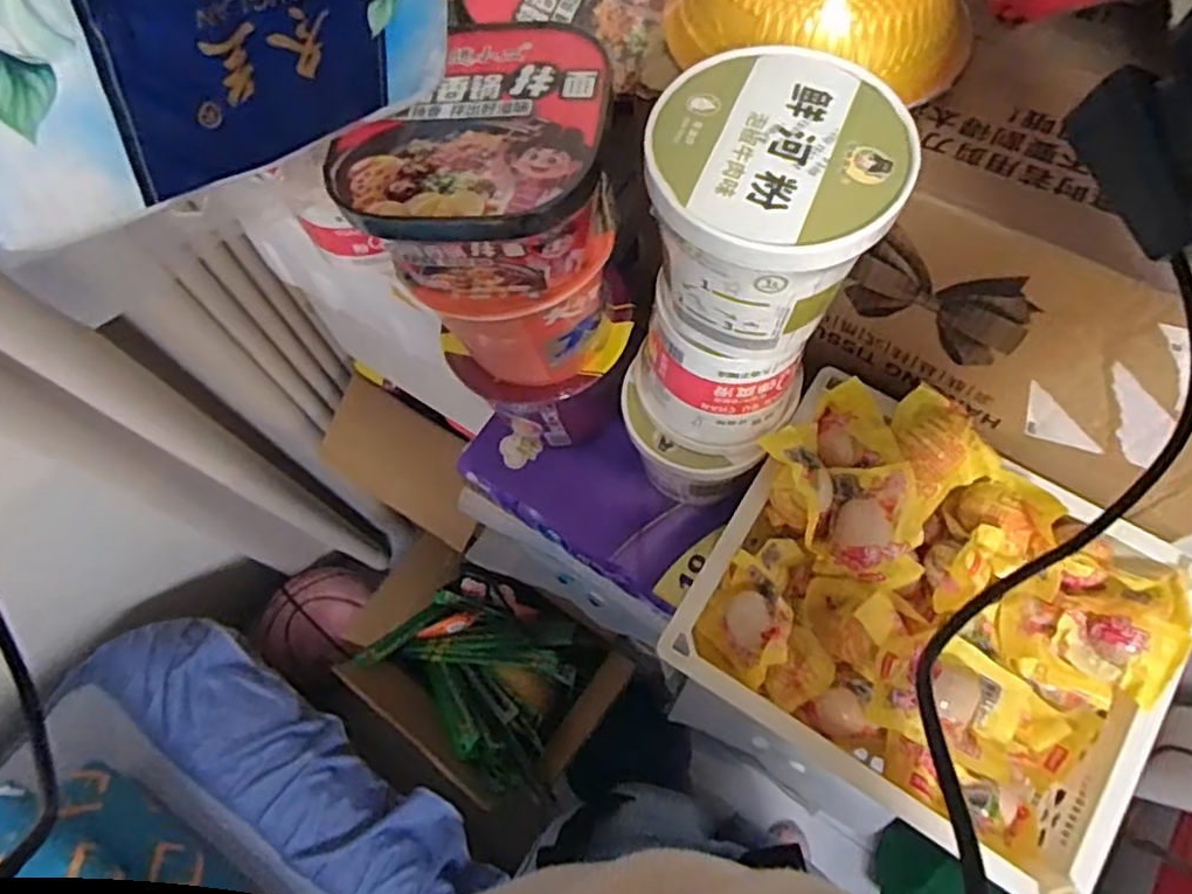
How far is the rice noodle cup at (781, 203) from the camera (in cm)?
35.8
